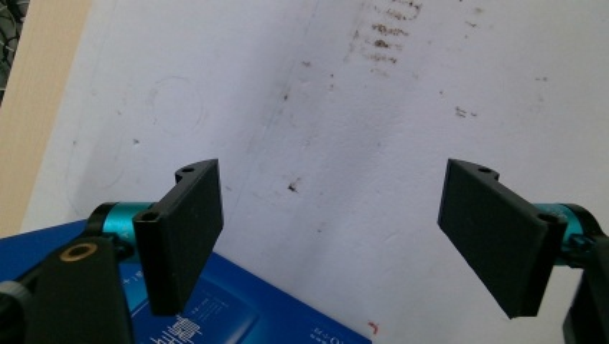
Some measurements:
Of the spot at 425,178 and the blue box at 216,316, the shallower in depth is the blue box at 216,316.
In this image, the depth of the spot at 318,92 is roughly 25.5 centimeters.
The distance between the camera and the spot at 267,248 comes out to 27.3 centimeters.
In this image, the depth of the spot at 493,72 is roughly 22.9 centimeters.
The picture puts the spot at 503,27 at a depth of 22.5 centimeters.
In camera coordinates, the spot at 553,52 has a depth of 22.1 centimeters.
